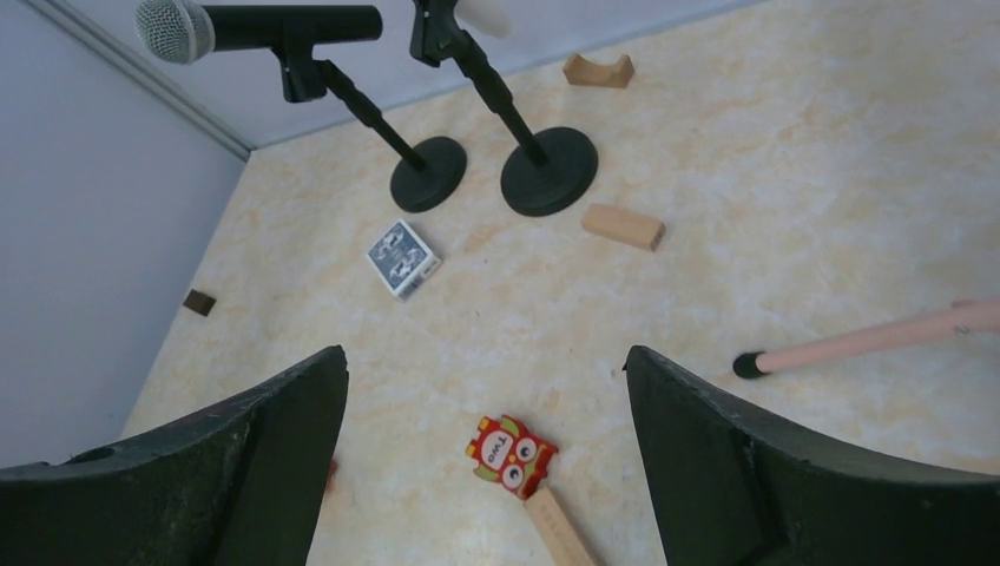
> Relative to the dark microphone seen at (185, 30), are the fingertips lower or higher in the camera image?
lower
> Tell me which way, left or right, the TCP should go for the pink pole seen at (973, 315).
right
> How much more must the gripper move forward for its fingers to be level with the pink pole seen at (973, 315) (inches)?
2.0
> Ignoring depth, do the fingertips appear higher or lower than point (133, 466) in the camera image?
higher
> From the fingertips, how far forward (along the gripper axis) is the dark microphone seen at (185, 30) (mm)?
326
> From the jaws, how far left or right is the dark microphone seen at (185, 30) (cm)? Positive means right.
-24.1
